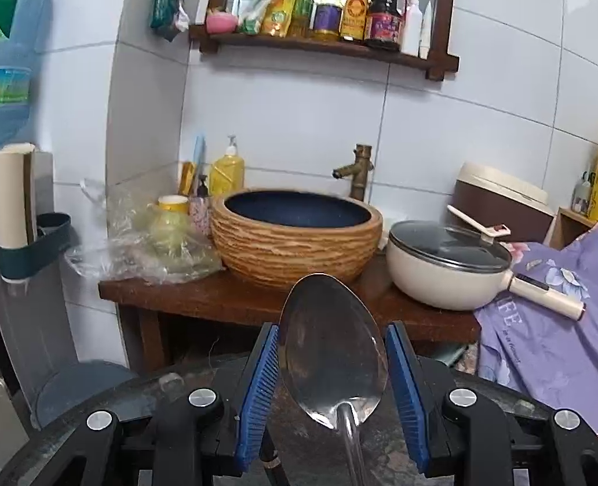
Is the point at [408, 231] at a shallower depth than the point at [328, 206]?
Yes.
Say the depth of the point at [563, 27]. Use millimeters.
It's roughly 787 mm from the lens.
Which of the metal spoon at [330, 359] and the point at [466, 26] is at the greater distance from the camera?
The point at [466, 26] is further away.
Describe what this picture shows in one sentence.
A gripper with blue-padded fingers is next to an upright metal spoon, in front of a wooden counter with a round basin, a lidded pan and various bottles against a white tiled wall.
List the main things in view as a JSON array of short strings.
["metal spoon", "gripper fingers", "round basin", "faucet", "wooden counter", "pan with glass lid", "plastic bag", "yellow pump bottle", "purple cloth", "wall shelf with bottles", "tiled wall"]
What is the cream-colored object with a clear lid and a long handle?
It is a cooking pan with a glass lid.
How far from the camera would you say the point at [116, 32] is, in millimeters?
Somewhere near 550 mm.
